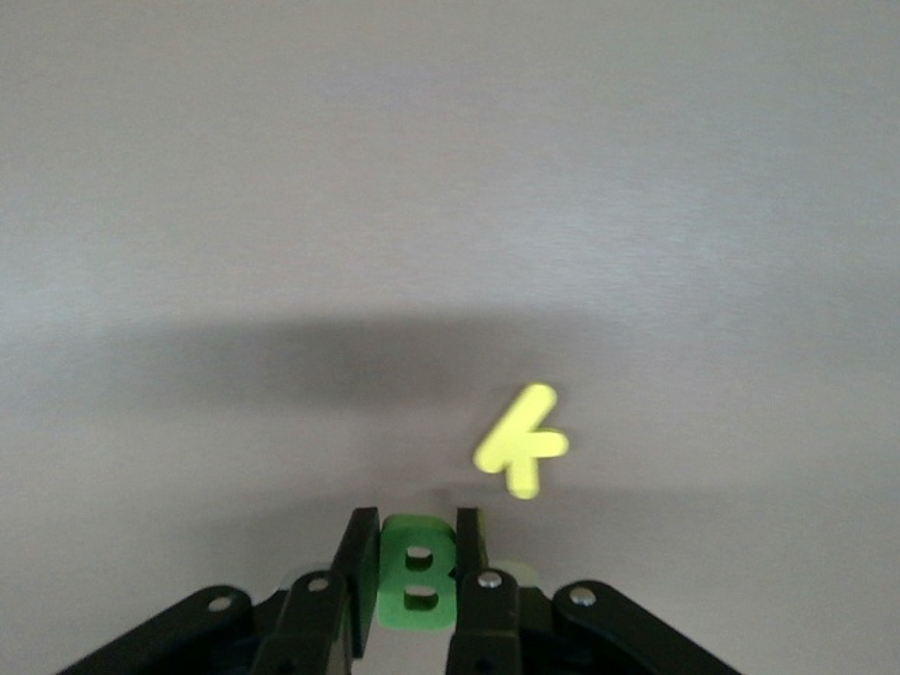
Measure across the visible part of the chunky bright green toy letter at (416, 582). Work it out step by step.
True size ≈ 3.0 cm
Edges: (416, 516), (416, 629)
Size in the image = 629 − 516 = 113 px
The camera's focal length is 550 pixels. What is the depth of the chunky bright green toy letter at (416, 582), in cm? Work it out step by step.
Depth = focal length × true size ÷ size in the image = 550 × 3.0 ÷ 113 = 14.6 cm
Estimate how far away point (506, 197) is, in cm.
17.5
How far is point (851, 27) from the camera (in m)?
0.166
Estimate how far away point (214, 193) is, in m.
0.180
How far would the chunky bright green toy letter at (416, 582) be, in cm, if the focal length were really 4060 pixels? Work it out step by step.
Depth = focal length × true size ÷ size in the image = 4060 × 3.0 ÷ 113 = 107.8 cm
